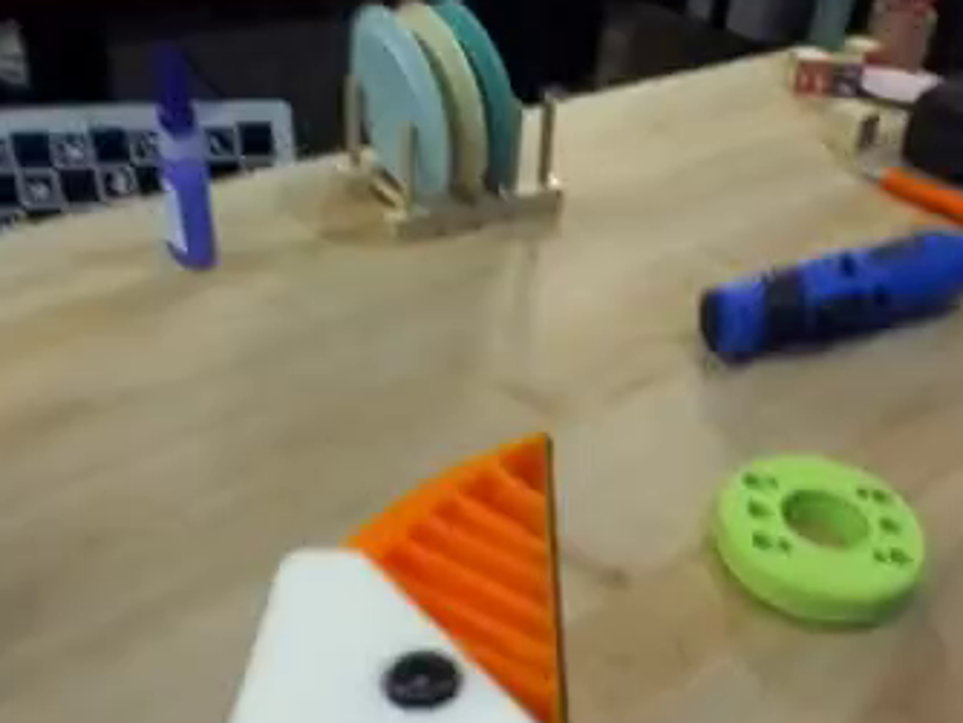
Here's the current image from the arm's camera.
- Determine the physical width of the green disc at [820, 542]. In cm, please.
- about 8.6cm
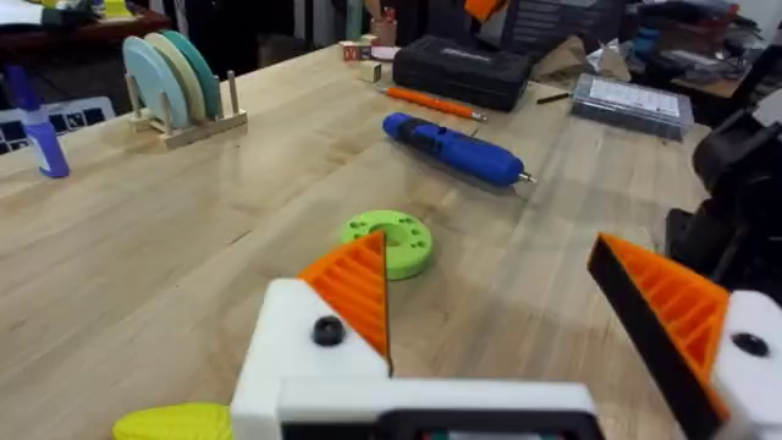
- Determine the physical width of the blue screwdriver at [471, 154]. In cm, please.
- about 4.4cm
